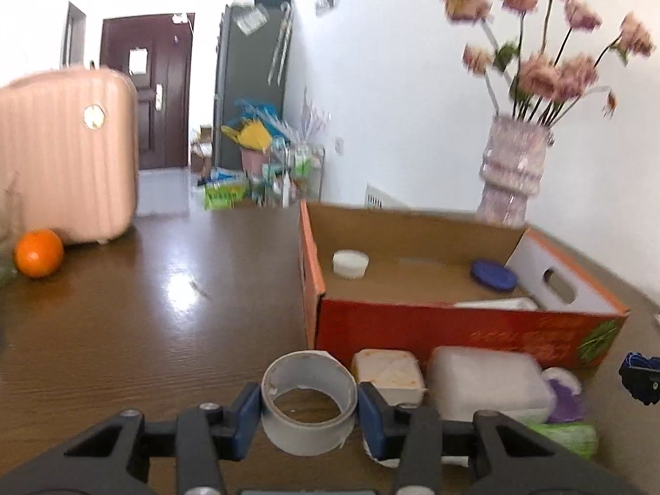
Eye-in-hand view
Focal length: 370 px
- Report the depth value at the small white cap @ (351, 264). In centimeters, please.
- 41.7 centimeters
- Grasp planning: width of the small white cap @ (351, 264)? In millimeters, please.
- 41 millimeters
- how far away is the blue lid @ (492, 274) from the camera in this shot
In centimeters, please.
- 44.0 centimeters
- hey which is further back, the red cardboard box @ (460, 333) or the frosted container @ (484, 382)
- The red cardboard box
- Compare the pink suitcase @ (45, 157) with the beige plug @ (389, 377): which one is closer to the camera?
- The beige plug
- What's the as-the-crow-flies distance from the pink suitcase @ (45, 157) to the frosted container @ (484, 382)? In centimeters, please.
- 52.1 centimeters
